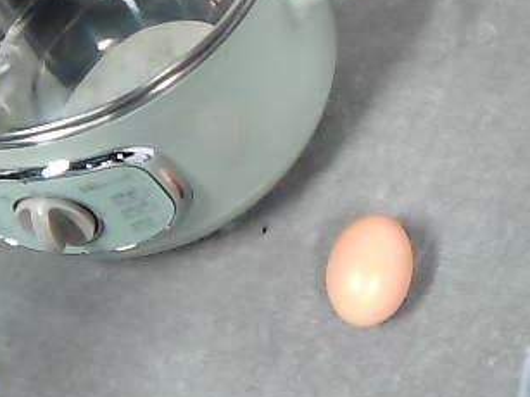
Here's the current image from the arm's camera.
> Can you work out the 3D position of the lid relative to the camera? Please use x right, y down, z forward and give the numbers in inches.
(-6.0, -4.9, 18.6)
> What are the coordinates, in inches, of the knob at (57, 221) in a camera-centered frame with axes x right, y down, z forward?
(-4.0, 0.0, 14.6)
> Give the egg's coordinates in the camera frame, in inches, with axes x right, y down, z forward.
(1.8, 1.1, 14.9)
